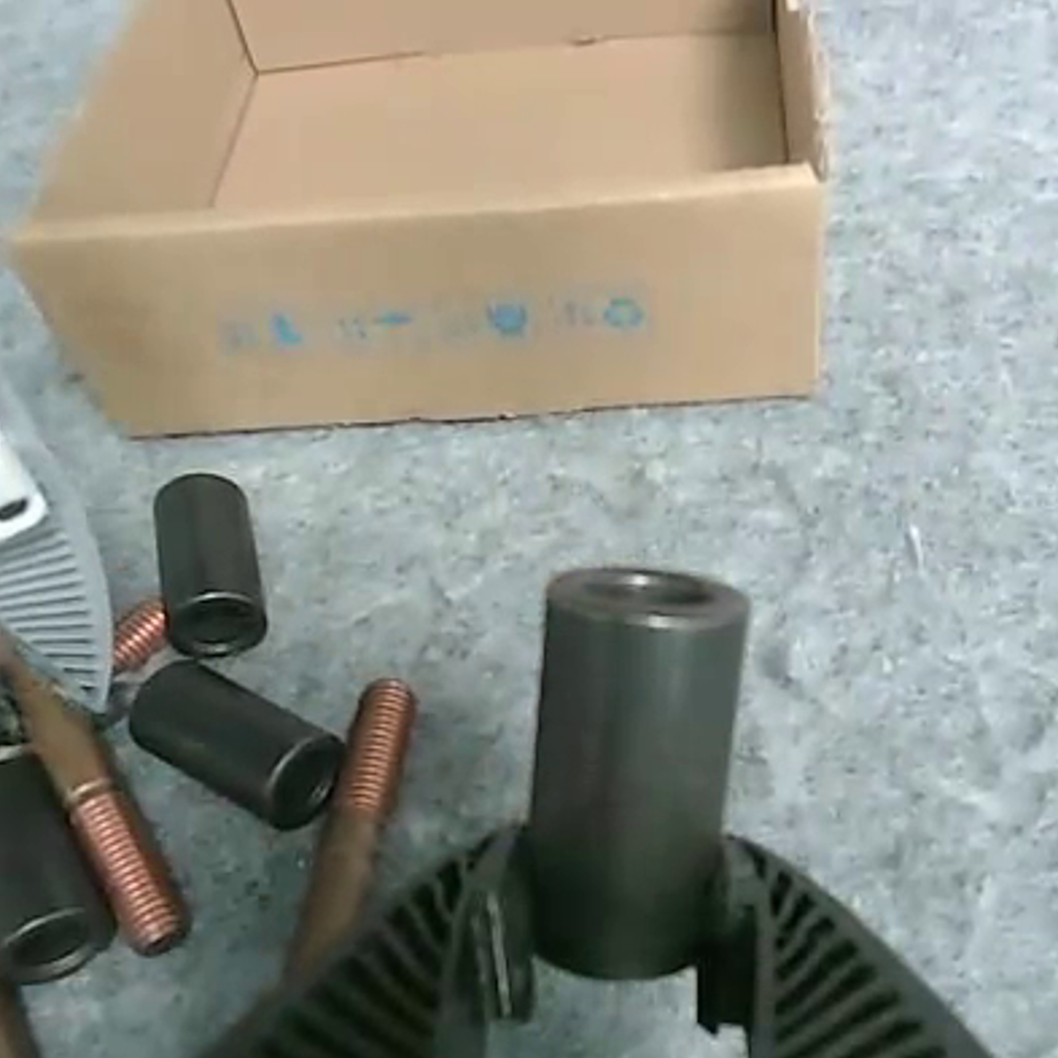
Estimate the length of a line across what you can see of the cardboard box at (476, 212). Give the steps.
True span ≈ 14.8 cm
Endpoints: (33, 212), (822, 212)
Span in the image = 822 - 33 = 789 px
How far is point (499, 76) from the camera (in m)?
0.328
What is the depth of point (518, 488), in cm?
24.4
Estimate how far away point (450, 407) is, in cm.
24.7
